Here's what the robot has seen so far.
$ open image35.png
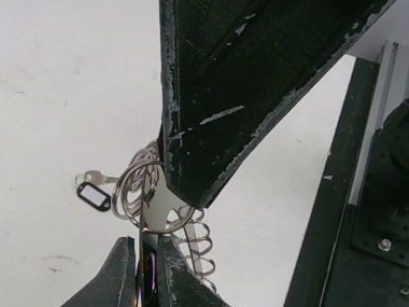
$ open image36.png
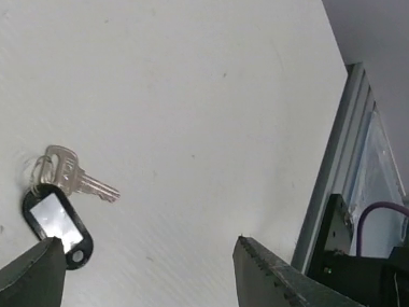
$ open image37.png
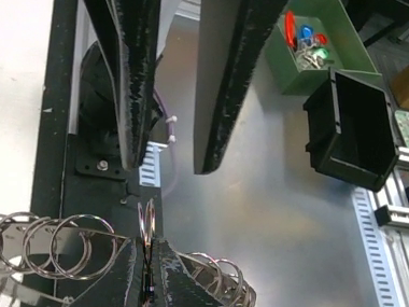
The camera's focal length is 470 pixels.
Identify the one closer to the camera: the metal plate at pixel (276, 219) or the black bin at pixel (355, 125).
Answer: metal plate
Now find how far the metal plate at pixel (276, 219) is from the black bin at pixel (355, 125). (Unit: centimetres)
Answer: 27.0
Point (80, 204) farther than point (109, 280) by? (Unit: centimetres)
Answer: 45.4
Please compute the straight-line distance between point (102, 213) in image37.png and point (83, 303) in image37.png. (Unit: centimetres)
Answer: 48.7
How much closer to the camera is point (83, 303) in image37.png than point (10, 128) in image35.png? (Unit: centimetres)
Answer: 49.9
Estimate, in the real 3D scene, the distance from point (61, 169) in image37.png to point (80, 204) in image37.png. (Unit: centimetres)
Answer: 5.3
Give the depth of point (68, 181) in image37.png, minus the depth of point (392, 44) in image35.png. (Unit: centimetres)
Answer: -22.4
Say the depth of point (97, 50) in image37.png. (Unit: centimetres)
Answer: 53.9
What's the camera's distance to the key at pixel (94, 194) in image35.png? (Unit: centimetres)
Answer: 53.2
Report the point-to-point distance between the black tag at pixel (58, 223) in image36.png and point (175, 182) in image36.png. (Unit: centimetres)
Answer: 9.9
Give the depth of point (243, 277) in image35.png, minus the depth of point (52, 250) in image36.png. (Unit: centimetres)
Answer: 37.2
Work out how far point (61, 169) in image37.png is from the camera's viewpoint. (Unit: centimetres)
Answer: 57.0
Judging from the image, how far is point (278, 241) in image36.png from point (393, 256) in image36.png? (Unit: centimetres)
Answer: 11.7
